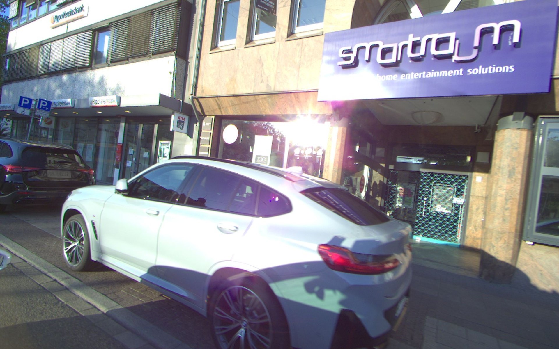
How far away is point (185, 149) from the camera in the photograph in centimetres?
985

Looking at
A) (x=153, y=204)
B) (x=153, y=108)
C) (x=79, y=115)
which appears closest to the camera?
(x=153, y=204)

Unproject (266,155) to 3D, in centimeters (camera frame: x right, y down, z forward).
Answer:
(-46, -84, 939)

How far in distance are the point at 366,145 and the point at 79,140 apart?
15477mm

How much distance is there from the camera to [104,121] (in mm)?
13218

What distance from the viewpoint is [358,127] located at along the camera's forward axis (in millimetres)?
8356

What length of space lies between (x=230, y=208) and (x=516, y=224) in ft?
18.1

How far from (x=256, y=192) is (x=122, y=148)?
37.2 ft

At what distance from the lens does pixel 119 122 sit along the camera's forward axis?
13638 millimetres

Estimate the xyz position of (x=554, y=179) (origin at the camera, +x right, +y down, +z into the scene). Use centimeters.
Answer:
(488, -5, 512)

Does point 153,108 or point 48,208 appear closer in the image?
point 48,208

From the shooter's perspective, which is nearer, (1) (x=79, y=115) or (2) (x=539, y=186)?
(2) (x=539, y=186)

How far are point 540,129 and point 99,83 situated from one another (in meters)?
14.6

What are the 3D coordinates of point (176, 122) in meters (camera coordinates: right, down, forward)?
(-3.40, -1.88, 9.42)

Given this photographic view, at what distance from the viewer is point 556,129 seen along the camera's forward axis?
5.06m

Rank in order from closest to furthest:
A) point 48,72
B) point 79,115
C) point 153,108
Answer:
point 153,108
point 79,115
point 48,72

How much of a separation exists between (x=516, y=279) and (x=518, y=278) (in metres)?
0.06

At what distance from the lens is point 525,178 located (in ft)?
17.5

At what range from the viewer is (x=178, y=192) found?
3.67m

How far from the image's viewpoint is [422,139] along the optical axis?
9.68 meters

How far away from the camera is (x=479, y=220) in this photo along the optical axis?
345 inches

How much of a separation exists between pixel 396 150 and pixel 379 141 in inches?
101

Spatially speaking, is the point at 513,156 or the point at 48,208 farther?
the point at 48,208
